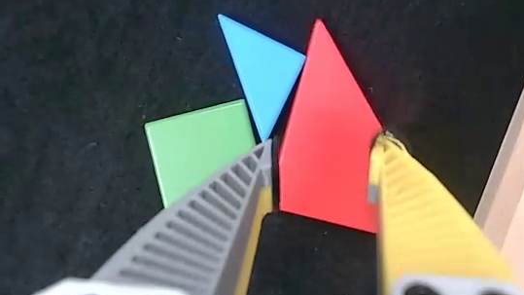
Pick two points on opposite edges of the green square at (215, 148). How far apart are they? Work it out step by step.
Actual size ≈ 3.5 cm
Edges: (154, 165), (253, 139)
Size in the image = sqrt((253 - 154)^2 + (165 - 139)^2) = 102 px
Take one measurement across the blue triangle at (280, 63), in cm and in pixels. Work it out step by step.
Actual size ≈ 2.4 cm
Edges: (239, 78), (304, 55)
Size in the image = sqrt((304 - 239)^2 + (78 - 55)^2) = 69 px
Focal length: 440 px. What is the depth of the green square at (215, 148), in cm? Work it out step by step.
Depth = focal length * actual size / size in the image = 440 * 3.5 / 102 = 15.1 cm
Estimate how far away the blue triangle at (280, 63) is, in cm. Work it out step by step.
Depth = focal length * actual size / size in the image = 440 * 2.4 / 69 = 15.3 cm
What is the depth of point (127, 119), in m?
0.158
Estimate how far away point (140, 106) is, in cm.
15.9
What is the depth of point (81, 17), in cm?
15.7
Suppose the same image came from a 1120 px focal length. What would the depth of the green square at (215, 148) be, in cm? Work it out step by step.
Depth = focal length * actual size / size in the image = 1120 * 3.5 / 102 = 38.4 cm
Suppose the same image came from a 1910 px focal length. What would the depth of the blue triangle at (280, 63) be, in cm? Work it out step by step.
Depth = focal length * actual size / size in the image = 1910 * 2.4 / 69 = 66.4 cm
